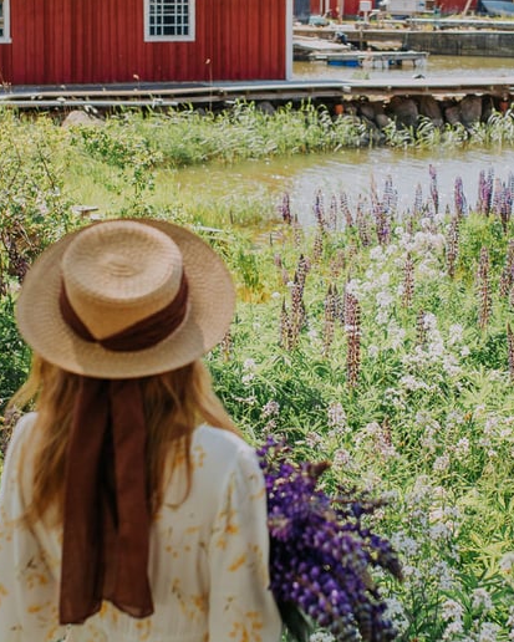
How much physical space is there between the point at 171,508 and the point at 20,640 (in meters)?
0.52

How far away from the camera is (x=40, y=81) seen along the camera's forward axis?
3131cm

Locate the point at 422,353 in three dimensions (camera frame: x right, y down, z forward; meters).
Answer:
(0.92, 0.18, 7.65)

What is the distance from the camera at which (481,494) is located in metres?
6.78

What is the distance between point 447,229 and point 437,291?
5.09 ft

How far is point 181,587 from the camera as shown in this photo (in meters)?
2.93

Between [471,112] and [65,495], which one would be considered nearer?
[65,495]

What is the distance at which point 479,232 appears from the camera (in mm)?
13284

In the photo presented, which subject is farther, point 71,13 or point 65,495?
point 71,13

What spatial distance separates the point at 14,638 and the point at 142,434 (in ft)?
2.00

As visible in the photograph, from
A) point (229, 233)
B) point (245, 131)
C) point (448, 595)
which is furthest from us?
point (245, 131)

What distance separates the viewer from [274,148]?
2752 centimetres

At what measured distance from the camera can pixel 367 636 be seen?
2.92 m

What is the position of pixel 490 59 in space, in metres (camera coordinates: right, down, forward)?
(9.06, -10.14, 52.68)

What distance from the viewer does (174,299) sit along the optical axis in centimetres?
288

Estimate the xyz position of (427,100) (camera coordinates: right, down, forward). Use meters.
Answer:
(4.07, -5.27, 32.59)

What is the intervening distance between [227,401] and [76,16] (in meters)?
24.6

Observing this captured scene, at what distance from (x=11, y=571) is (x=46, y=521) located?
0.47 feet

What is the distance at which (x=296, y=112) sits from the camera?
100 ft

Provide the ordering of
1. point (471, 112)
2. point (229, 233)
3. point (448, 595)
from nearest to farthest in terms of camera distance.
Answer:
point (448, 595)
point (229, 233)
point (471, 112)

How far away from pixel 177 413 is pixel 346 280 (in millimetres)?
8279

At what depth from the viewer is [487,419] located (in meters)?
7.30

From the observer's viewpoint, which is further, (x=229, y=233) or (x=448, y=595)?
(x=229, y=233)
